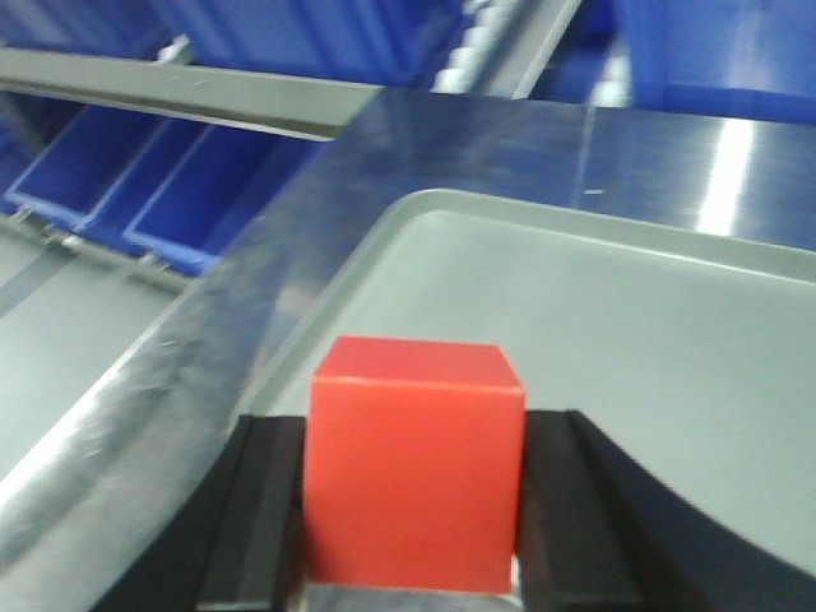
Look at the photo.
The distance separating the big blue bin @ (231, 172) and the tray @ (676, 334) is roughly 45 in.
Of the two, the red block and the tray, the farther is the tray.
